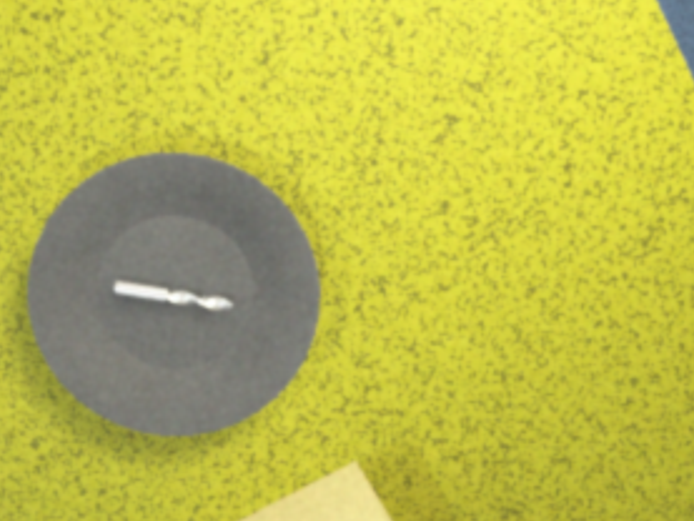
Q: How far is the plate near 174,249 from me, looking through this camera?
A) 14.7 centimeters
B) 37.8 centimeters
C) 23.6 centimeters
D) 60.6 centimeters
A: B
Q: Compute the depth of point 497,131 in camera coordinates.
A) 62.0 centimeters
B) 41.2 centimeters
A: B
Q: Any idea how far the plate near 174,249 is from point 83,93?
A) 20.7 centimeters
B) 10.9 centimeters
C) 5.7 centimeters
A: B
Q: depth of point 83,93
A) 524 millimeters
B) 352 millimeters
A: B
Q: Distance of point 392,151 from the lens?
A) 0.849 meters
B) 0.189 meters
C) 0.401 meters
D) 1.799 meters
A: C
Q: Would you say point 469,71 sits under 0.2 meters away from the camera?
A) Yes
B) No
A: B
